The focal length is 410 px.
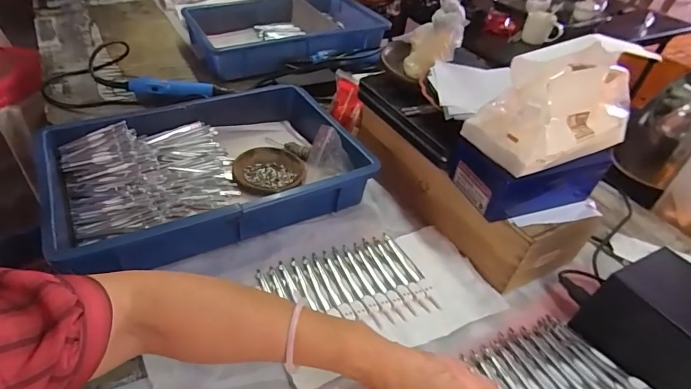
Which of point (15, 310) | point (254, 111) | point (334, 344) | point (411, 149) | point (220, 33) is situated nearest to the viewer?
point (15, 310)

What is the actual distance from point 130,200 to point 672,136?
0.934 meters

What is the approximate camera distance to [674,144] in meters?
0.841

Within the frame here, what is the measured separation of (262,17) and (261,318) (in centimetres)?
101.5

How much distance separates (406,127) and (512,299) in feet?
0.870

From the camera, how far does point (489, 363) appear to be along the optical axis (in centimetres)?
45.6

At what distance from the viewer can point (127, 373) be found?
1.290ft

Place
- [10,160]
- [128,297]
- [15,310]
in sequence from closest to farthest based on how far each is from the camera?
[15,310] < [128,297] < [10,160]

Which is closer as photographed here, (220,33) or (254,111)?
(254,111)

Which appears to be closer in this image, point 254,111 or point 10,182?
point 254,111

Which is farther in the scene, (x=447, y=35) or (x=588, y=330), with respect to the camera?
(x=447, y=35)

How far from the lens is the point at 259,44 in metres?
0.906

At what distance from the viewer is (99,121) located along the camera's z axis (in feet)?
2.049

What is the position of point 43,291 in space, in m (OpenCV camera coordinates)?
(-0.187, 0.060, 0.232)

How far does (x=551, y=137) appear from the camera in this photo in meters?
0.443

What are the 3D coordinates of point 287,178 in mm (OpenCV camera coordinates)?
(-95, -25, 654)

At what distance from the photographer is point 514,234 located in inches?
19.43

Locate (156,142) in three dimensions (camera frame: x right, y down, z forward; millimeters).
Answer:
(-310, -84, 651)

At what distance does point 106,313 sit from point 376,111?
19.08 inches

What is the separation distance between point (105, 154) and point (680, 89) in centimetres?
94.5

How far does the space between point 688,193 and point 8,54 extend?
2008 mm

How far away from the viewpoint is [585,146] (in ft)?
1.556

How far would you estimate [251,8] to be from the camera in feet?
3.677
